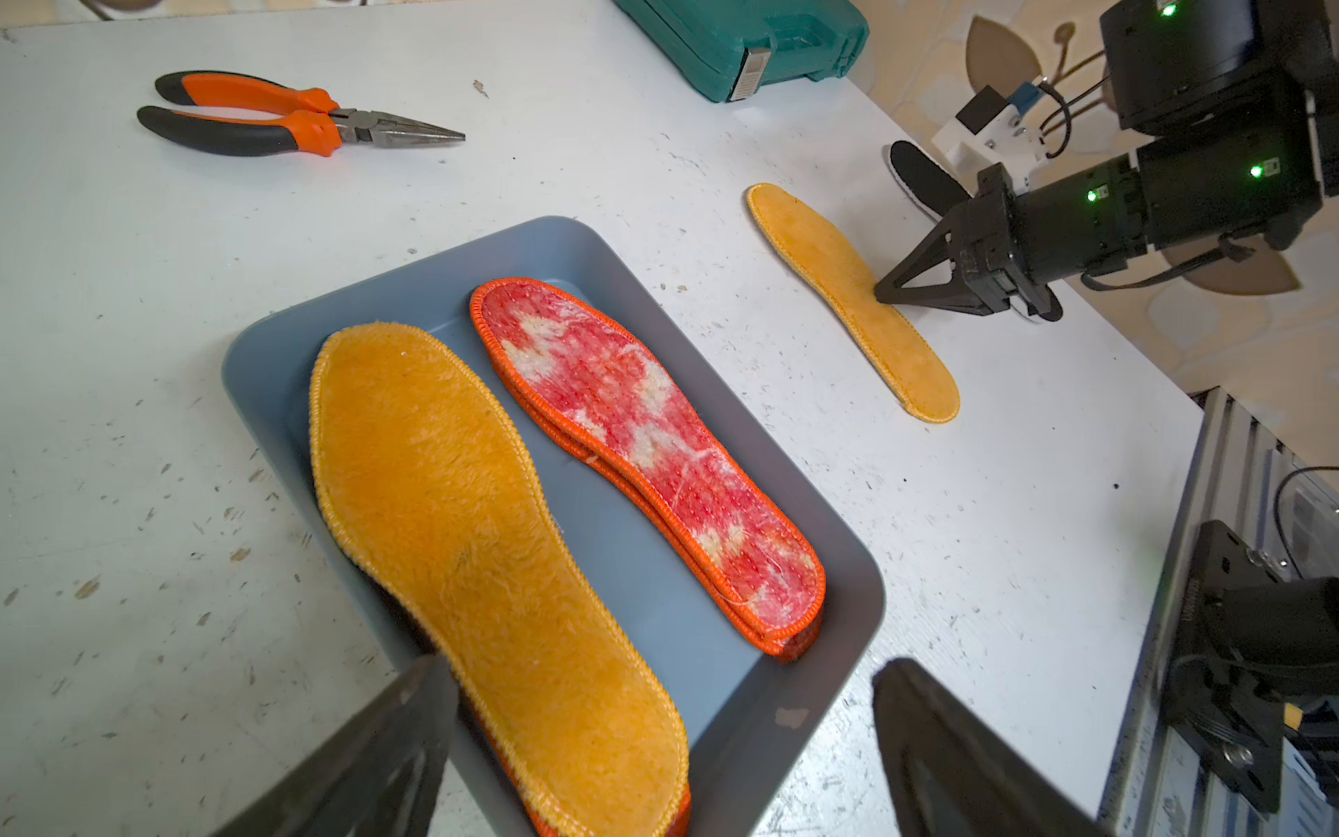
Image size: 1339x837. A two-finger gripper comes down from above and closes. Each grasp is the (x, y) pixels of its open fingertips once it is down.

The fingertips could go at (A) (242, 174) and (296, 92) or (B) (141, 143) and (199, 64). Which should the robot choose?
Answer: A

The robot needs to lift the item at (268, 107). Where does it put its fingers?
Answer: [[280, 183], [301, 83]]

